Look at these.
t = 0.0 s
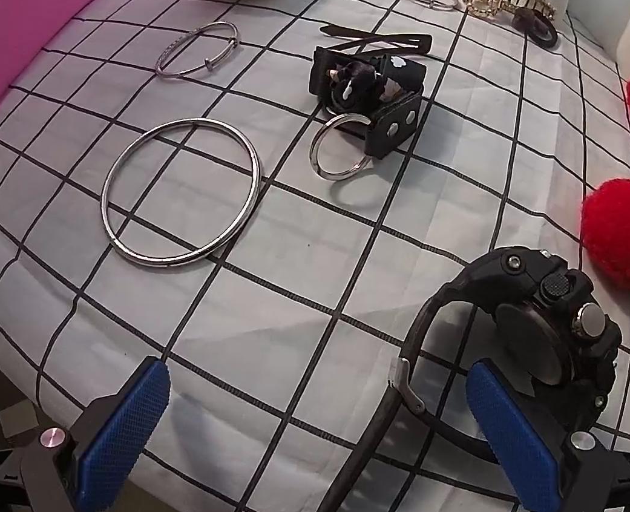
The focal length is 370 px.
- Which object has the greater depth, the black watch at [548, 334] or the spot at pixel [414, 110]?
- The spot at pixel [414, 110]
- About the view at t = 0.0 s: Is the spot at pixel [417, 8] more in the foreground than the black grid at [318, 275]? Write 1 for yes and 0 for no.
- 0
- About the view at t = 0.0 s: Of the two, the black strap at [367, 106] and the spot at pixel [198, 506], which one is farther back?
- The black strap at [367, 106]
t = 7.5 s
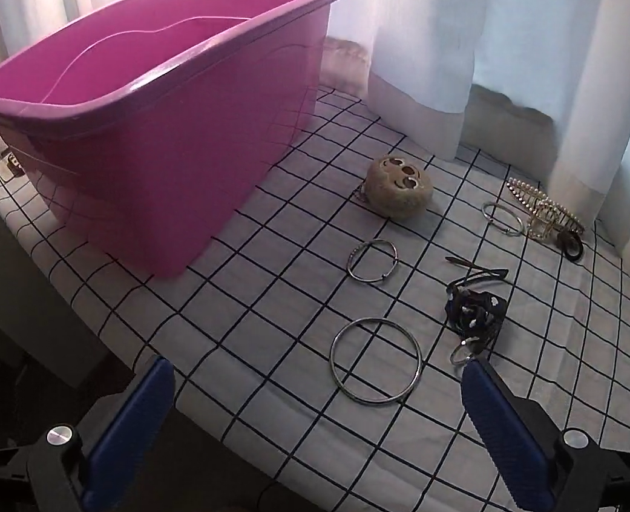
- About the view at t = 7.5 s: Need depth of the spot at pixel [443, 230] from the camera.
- 14.2 inches
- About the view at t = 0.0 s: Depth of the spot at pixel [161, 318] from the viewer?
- 5.0 inches
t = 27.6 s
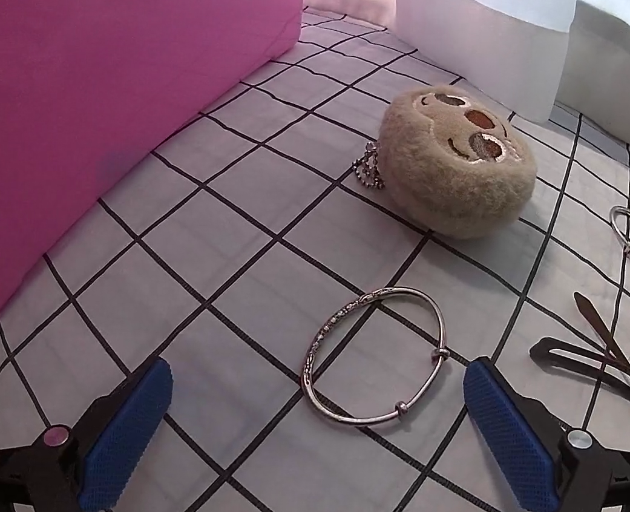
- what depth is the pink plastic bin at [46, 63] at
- 3.7 inches
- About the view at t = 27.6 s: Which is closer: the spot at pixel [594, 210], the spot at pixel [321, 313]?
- The spot at pixel [321, 313]
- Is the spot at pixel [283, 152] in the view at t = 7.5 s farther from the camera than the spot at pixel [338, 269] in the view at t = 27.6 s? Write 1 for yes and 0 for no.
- 1
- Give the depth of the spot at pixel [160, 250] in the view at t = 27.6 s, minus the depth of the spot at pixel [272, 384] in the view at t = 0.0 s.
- 1.0 inches
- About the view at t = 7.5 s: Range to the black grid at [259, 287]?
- 12.3 inches
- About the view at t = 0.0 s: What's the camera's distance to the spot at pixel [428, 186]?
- 5.9 inches
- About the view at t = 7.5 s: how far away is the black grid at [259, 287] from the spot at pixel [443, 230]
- 7.5 inches
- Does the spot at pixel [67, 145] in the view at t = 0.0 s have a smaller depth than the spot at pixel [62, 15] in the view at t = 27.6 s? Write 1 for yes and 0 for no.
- 0
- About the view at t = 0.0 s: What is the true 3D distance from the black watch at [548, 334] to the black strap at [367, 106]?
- 4.3 inches
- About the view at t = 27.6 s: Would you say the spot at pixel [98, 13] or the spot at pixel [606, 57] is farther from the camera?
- The spot at pixel [606, 57]
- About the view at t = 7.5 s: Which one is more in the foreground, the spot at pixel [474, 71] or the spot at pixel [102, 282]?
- The spot at pixel [102, 282]
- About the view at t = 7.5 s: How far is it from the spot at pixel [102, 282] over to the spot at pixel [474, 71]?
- 17.8 inches
